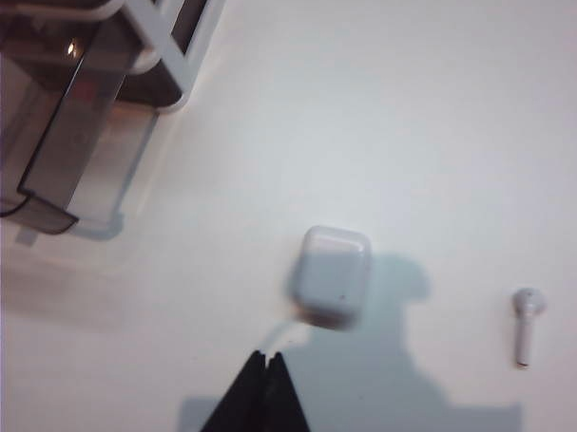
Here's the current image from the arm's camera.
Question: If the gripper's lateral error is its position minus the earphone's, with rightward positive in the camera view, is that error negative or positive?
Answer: negative

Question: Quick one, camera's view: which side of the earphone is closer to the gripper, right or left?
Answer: left

